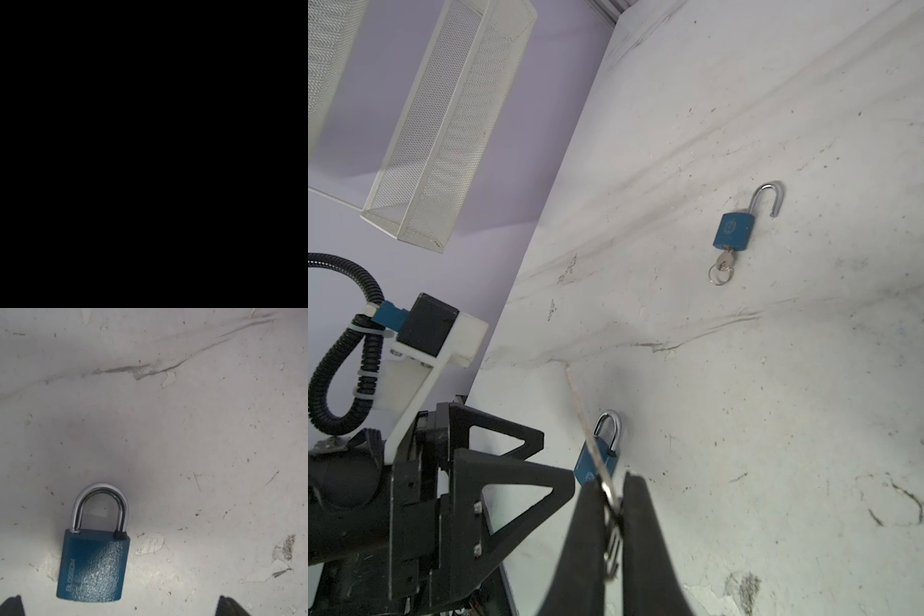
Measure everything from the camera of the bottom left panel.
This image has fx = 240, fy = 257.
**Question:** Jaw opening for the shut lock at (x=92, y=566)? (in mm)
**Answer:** 37 mm

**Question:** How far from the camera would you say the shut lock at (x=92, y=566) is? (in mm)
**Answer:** 131 mm

